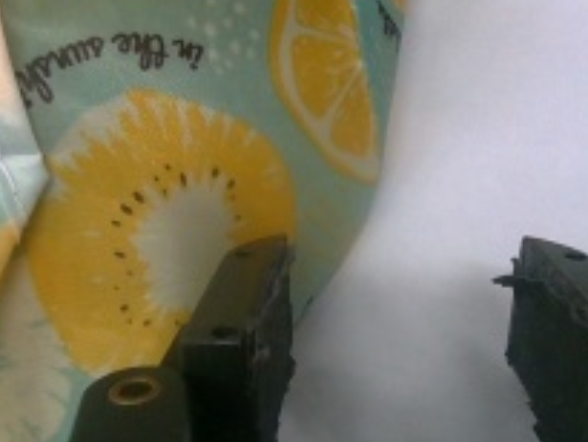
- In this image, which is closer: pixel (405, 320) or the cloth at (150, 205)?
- The cloth at (150, 205).
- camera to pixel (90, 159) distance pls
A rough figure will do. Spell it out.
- Ninety-one millimetres.
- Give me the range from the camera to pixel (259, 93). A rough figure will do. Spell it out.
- One hundred six millimetres.
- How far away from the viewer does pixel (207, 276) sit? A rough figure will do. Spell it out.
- Ninety-five millimetres.
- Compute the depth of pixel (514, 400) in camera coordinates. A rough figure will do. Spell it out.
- One hundred seven millimetres.
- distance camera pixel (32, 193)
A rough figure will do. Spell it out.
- Eighty-eight millimetres.
